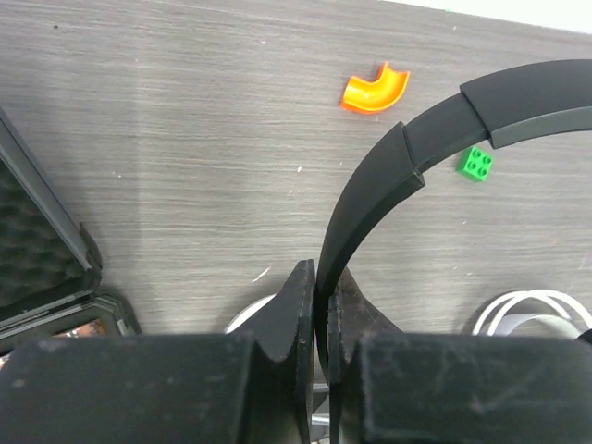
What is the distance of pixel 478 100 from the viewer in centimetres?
8.6

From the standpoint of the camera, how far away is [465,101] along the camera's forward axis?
3.54 inches

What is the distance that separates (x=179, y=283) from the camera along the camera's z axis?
1.396 ft

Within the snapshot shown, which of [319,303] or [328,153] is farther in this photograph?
[328,153]

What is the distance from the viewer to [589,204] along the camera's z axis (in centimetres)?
51.9

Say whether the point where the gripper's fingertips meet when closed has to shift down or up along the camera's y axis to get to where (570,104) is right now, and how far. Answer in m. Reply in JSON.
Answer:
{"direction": "up", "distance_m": 0.042}

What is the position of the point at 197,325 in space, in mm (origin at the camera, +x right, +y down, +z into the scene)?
(-102, 108, 427)

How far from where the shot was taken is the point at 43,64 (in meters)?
0.410

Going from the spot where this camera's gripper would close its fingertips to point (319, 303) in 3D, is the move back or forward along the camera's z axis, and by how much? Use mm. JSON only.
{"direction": "back", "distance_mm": 34}

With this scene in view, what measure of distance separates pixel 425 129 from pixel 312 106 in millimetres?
379

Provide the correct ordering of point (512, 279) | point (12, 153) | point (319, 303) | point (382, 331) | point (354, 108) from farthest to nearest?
point (512, 279) → point (354, 108) → point (12, 153) → point (319, 303) → point (382, 331)

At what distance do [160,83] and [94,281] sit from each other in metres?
0.211

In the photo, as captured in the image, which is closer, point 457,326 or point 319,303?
point 319,303

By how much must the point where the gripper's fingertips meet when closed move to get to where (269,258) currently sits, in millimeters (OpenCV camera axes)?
(-37, 21, 293)

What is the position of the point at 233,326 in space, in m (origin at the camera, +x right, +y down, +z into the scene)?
(-0.065, 0.111, 0.427)

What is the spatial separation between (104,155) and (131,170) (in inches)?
1.14

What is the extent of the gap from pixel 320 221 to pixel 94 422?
425mm

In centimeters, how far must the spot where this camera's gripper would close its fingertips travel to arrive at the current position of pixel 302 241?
30.0

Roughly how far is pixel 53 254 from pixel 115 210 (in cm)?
8.5

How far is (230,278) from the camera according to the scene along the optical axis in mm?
434

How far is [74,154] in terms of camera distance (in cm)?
41.2

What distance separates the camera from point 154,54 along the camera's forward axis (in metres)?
0.428

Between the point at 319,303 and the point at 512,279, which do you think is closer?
the point at 319,303

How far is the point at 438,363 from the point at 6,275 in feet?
1.304

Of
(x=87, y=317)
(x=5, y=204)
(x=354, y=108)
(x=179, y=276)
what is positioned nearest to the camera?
(x=5, y=204)

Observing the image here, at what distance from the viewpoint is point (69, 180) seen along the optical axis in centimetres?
41.1

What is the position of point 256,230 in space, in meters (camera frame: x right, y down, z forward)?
(-0.042, 0.010, 0.441)
